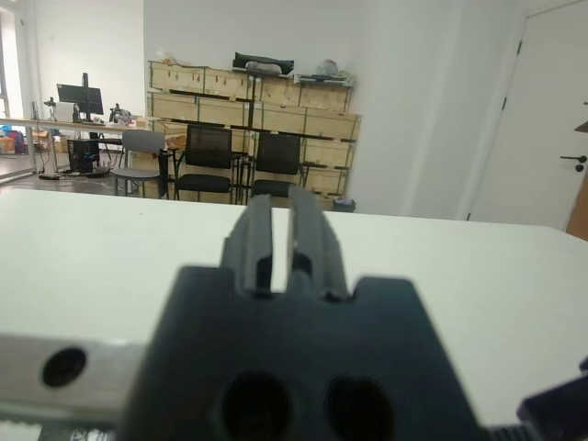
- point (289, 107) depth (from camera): 2748 mm.
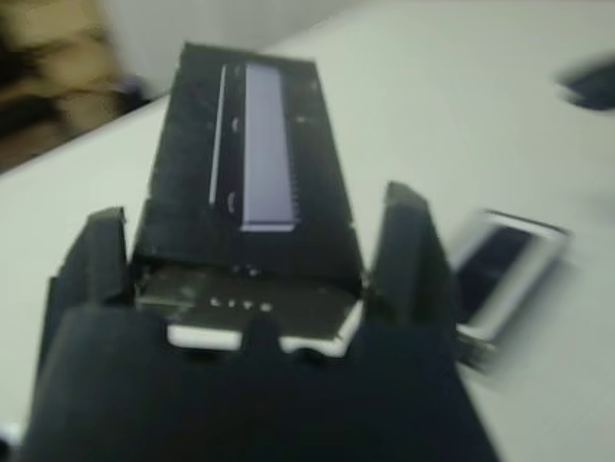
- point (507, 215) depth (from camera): 303 mm.
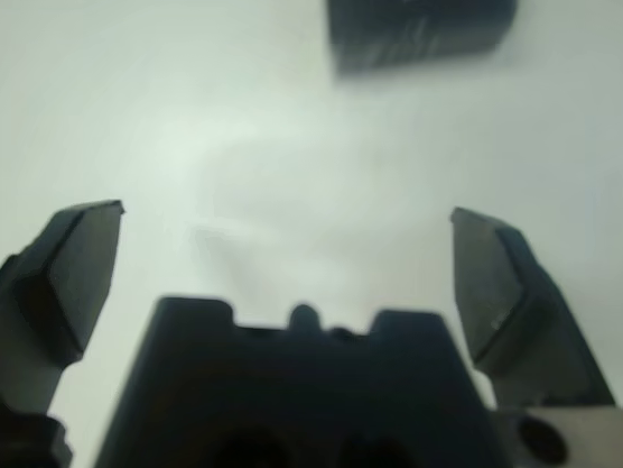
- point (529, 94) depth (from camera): 128 mm.
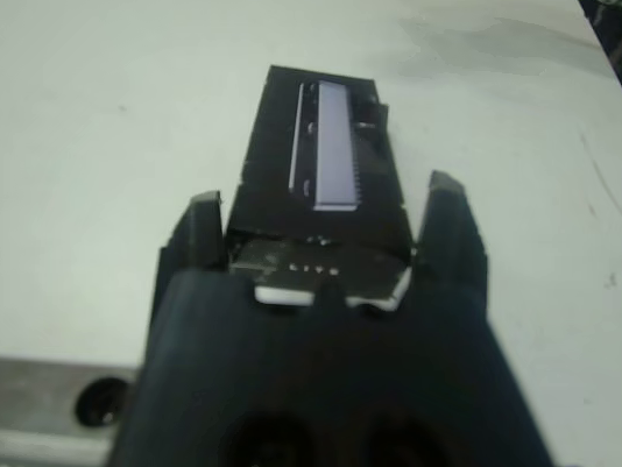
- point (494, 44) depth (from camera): 330 mm.
